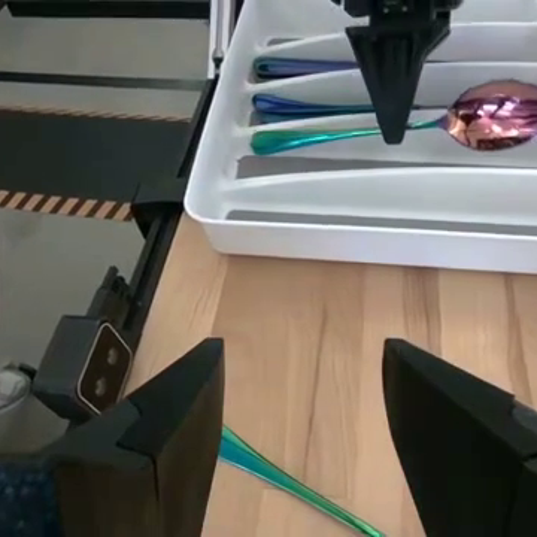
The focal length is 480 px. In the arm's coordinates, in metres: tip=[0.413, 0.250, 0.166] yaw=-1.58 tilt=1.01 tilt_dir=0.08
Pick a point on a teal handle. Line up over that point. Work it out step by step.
Teal handle: pixel (287, 478)
Where the gripper would land: (325, 506)
Error right in the picture ≈ -0.019 m
Error up in the picture ≈ 0.014 m
Picture right, in the arm's axes = (cos(yaw), sin(yaw)) = (cos(-1.58), sin(-1.58)) = (-0.009, -1.000)
Picture up, in the arm's axes = (-sin(yaw), cos(yaw)) = (1.000, -0.009)
Move = error right × picture right + error up × picture up = -0.019 × (-0.009, -1.000) + 0.014 × (1.000, -0.009) = (0.014, 0.019) m
Target = tip + move = (0.413, 0.250) + (0.014, 0.019) = (0.427, 0.269) m
Length of the move = √(0.014² + 0.019²) = 0.024 m
Already lined up (within 0.02 m)? 0.024 ≥ 0.02, so no
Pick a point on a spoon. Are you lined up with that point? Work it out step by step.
Spoon: pixel (507, 115)
Where the gripper would land: (325, 506)
Error right in the picture ≈ 0.143 m
Error up in the picture ≈ 0.231 m
Picture right, in the arm's axes = (cos(yaw), sin(yaw)) = (cos(-1.58), sin(-1.58)) = (-0.009, -1.000)
Picture up, in the arm's axes = (-sin(yaw), cos(yaw)) = (1.000, -0.009)
Move = error right × picture right + error up × picture up = 0.143 × (-0.009, -1.000) + 0.231 × (1.000, -0.009) = (0.230, -0.145) m
Target = tip + move = (0.413, 0.250) + (0.230, -0.145) = (0.643, 0.105) m
Length of the move = √(0.230² + (-0.145)²) = 0.272 m
Lined up (within 0.02 m)? 0.272 ≥ 0.02, so no
